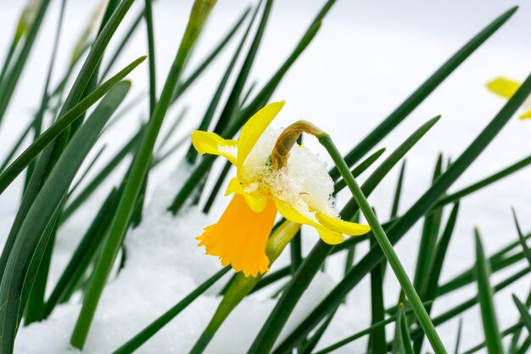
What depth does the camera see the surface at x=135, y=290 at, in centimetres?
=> 50.5 cm from the camera.
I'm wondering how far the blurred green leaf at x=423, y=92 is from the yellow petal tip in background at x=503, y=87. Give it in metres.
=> Straight line: 0.061 m.
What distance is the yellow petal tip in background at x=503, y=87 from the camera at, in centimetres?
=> Its depth is about 46.3 cm.
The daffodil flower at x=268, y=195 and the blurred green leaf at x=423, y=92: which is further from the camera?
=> The blurred green leaf is more distant.
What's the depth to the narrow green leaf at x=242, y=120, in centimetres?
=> 48.8 cm from the camera.
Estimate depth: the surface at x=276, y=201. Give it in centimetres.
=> Roughly 31.5 cm from the viewpoint.
